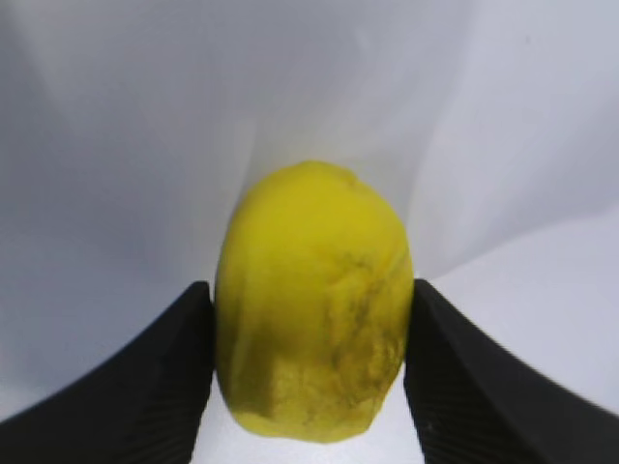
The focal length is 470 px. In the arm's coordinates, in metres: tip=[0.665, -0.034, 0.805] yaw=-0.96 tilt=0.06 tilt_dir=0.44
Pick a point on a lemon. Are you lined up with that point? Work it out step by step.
Lemon: pixel (314, 304)
Going straight down, the gripper lands at: (307, 313)
Error right in the picture ~ 0.001 m
Error up in the picture ~ 0.015 m
Picture right, in the arm's axes = (cos(yaw), sin(yaw)) = (cos(-0.96), sin(-0.96)) = (0.574, -0.819)
Picture up, in the arm's axes = (-sin(yaw), cos(yaw)) = (0.819, 0.574)
Move = error right * picture right + error up * picture up = 0.001 * (0.574, -0.819) + 0.015 * (0.819, 0.574) = (0.013, 0.008) m
Target = tip + move = (0.665, -0.034) + (0.013, 0.008) = (0.678, -0.026) m
Length of the move = sqrt(0.013**2 + 0.008**2) = 0.015 m
Lined up (within 0.02 m)? 0.015 < 0.02, so yes
